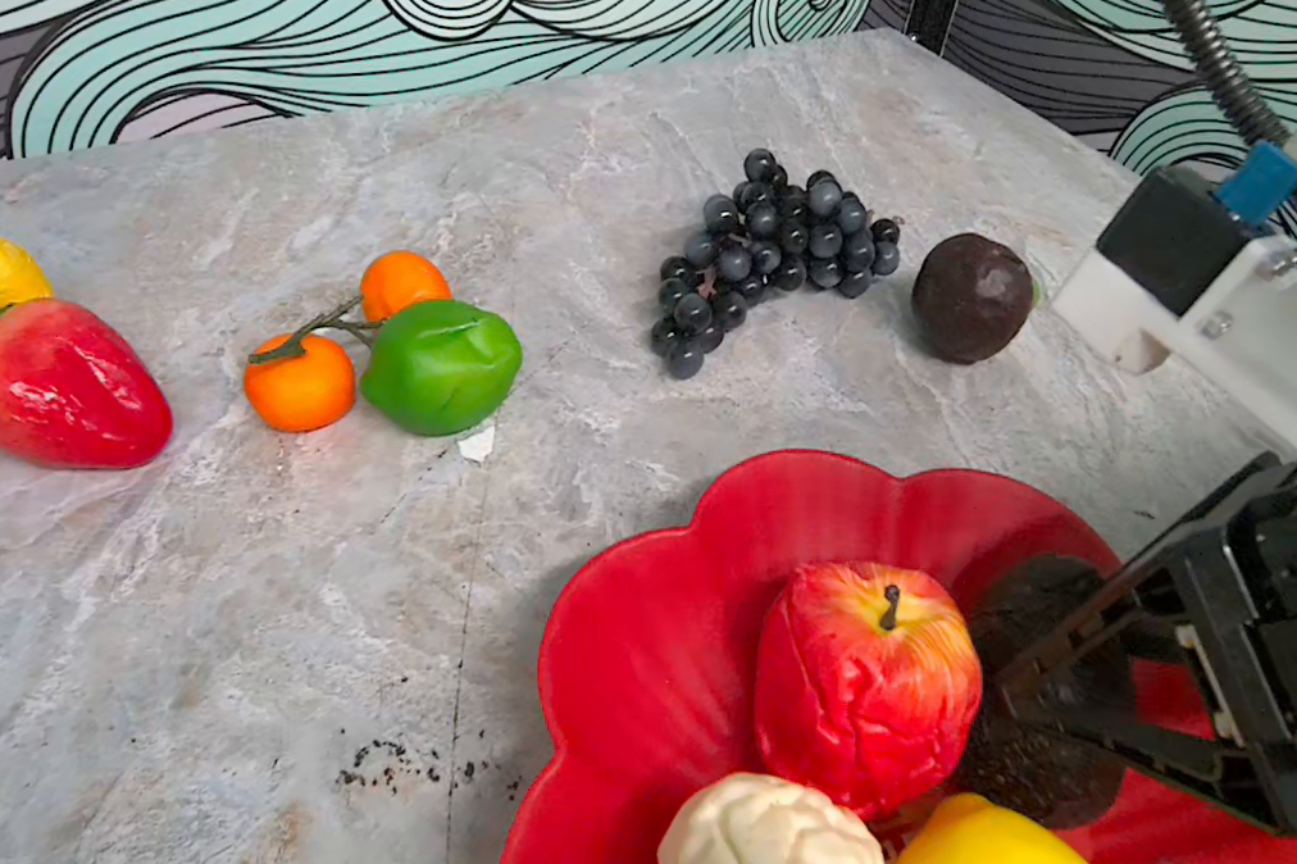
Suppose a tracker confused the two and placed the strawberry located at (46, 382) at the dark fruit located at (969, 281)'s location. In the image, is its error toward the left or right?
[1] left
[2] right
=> [2] right
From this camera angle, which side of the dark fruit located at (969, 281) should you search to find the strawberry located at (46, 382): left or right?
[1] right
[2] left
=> [2] left
